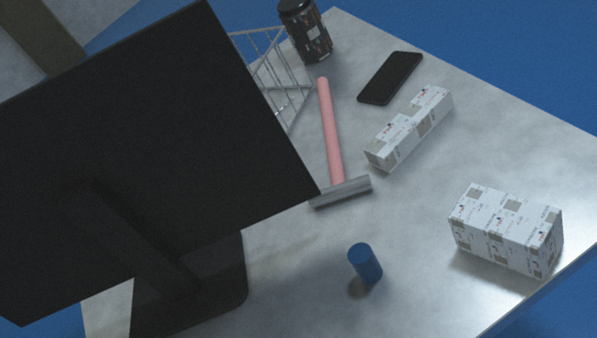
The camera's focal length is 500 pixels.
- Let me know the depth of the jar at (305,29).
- 109.8 centimetres
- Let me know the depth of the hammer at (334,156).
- 89.0 centimetres
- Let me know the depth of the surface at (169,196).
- 71.8 centimetres
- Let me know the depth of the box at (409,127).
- 84.1 centimetres
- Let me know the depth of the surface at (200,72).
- 60.0 centimetres
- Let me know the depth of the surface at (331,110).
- 99.0 centimetres
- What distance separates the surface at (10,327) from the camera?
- 196.7 centimetres
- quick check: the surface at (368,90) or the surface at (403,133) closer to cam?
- the surface at (403,133)
